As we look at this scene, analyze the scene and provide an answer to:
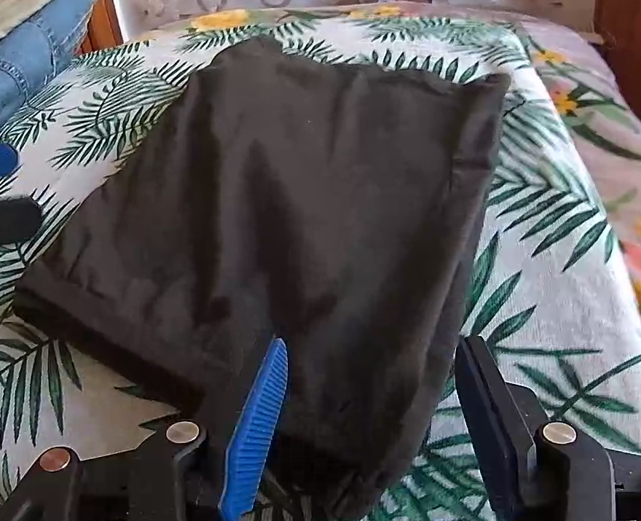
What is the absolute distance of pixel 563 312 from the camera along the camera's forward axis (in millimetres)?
158

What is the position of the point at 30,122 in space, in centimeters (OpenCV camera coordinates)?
(-27.7, -12.4, 35.5)

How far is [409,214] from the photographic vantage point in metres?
0.205

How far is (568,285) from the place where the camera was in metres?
0.166

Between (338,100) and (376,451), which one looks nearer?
(376,451)

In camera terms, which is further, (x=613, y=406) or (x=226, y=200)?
(x=226, y=200)

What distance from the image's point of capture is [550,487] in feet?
0.210

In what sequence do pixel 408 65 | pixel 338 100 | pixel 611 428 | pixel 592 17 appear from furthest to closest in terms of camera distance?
pixel 592 17
pixel 408 65
pixel 338 100
pixel 611 428

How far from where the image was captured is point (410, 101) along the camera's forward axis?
0.280m

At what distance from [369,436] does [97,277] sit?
0.425ft

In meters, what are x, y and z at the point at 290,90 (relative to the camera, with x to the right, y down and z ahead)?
(-0.021, -0.111, 0.287)

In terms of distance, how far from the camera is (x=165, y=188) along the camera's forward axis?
8.78 inches

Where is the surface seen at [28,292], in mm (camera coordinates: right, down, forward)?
(-133, 16, 176)

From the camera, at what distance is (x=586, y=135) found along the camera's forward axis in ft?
2.212

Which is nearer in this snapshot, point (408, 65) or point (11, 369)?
point (11, 369)

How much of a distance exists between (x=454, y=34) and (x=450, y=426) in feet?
1.302

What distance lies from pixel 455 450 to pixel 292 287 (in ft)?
0.276

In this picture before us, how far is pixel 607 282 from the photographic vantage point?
163 millimetres

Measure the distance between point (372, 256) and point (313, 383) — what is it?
0.209ft

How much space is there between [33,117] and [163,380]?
35.6 cm

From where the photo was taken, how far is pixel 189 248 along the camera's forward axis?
194 millimetres

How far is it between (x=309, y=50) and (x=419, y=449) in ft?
1.197

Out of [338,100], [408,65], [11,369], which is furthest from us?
[408,65]
